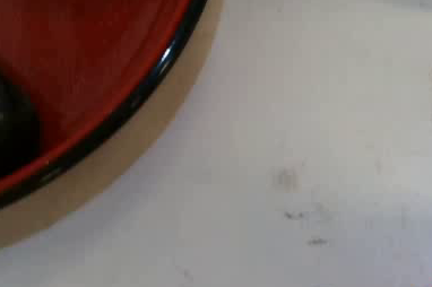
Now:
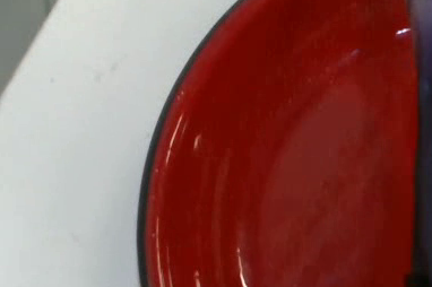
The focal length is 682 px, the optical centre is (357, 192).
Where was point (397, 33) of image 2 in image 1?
out of view
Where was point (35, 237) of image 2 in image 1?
out of view
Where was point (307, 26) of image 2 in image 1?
out of view
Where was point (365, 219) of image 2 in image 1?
out of view
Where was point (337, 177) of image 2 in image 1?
out of view
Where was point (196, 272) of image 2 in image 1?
out of view
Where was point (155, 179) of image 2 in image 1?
out of view
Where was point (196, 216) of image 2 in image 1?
out of view
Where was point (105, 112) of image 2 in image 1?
out of view
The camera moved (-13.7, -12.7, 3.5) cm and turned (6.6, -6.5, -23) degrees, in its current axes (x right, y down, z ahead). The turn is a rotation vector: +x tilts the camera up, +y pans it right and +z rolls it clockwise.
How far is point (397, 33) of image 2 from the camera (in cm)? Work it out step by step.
Match in image 1: out of view, so can't triangulate
Estimated depth ~ 28.6 cm
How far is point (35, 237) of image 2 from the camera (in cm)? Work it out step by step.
Match in image 1: out of view, so can't triangulate
Estimated depth ~ 27.0 cm
